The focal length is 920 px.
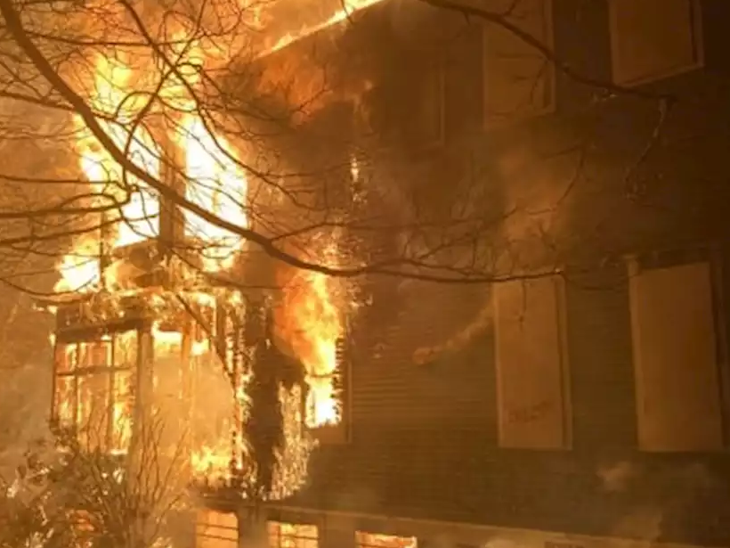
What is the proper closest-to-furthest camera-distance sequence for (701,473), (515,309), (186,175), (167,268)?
(186,175) < (701,473) < (515,309) < (167,268)

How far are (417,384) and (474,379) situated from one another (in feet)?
3.26

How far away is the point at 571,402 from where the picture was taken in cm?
994

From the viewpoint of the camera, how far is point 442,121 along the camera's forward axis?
11.9 m

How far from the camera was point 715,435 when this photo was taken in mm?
8697

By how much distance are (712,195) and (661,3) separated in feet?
7.22

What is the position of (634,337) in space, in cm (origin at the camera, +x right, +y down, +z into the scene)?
(274, 64, 945)

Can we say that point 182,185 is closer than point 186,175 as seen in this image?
No

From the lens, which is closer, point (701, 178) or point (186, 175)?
point (186, 175)

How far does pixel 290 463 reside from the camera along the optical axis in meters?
13.1

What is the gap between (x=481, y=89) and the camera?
38.1ft

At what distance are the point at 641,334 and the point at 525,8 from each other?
169 inches

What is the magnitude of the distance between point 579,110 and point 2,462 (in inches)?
386

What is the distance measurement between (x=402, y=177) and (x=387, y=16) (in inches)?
89.1

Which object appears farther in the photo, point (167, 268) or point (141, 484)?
point (167, 268)

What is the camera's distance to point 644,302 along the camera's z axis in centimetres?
941

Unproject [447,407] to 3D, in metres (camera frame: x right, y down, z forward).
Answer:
(1.01, 1.64, 11.30)

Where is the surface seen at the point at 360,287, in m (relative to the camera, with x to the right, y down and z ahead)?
(-0.07, 0.18, 12.39)

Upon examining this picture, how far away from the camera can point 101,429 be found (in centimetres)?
1318

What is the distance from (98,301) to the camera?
616 inches

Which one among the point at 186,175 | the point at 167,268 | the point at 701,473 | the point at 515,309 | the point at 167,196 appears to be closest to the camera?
the point at 167,196

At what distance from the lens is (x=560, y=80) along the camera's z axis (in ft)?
35.0

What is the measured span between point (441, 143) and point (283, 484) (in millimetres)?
5309
